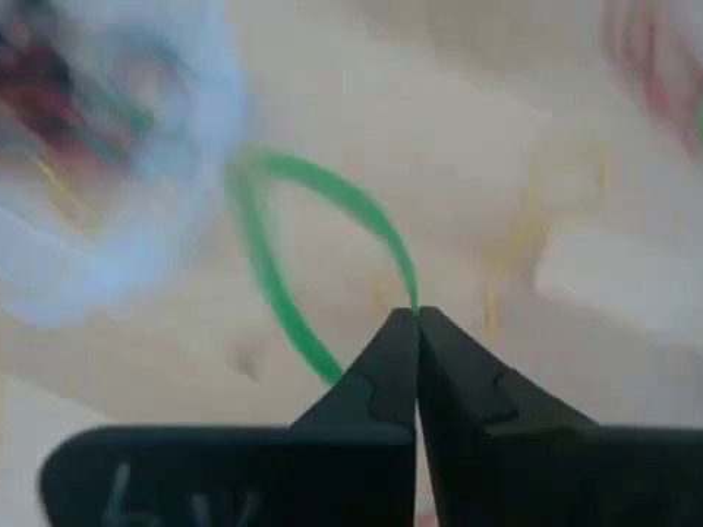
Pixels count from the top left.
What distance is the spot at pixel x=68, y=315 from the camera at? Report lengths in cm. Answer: 24.7 centimeters.
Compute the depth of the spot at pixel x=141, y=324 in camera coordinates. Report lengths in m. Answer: 0.245 meters.
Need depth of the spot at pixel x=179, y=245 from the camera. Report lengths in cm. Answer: 24.5 centimeters.
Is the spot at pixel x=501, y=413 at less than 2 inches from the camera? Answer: No.
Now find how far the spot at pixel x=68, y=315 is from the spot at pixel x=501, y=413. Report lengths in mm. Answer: 248 millimeters.
